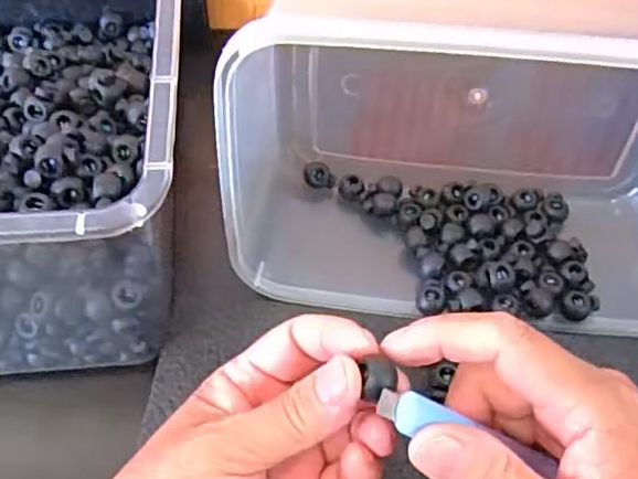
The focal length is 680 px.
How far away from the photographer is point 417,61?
0.355 meters

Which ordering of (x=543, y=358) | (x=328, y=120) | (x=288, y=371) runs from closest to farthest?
(x=543, y=358) < (x=288, y=371) < (x=328, y=120)

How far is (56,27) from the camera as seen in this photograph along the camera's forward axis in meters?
0.460

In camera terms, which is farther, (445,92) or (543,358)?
(445,92)

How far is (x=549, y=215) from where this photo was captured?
391 millimetres

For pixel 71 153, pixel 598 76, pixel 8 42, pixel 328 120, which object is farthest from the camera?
pixel 8 42

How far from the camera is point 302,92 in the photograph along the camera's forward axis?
0.375m

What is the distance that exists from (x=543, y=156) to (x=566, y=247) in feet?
0.180

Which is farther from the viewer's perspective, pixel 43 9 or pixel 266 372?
pixel 43 9

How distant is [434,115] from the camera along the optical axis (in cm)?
37.5

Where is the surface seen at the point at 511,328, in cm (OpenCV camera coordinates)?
(6.3, 2.9, 22.1)

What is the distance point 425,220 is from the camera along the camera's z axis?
381 millimetres

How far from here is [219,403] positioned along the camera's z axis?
255mm

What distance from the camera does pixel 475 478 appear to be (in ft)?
0.706

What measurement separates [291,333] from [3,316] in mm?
136

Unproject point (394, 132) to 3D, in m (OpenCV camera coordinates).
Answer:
(0.043, -0.061, 0.386)

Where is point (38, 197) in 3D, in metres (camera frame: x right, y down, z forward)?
(-0.125, -0.019, 0.302)

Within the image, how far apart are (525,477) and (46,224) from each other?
0.172m

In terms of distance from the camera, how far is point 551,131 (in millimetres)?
374

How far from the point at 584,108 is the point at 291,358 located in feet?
0.707

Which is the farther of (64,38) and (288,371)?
(64,38)

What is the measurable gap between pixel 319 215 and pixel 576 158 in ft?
0.500

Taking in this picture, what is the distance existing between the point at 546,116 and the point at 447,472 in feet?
0.726
